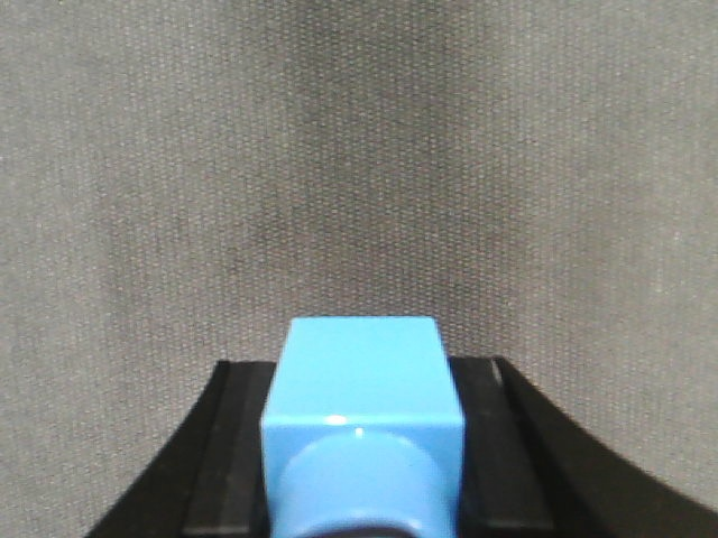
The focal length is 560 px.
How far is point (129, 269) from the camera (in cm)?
17.7
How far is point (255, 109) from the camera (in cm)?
16.9
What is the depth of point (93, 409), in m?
0.183
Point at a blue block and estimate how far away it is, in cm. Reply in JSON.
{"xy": [362, 419], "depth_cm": 7.8}
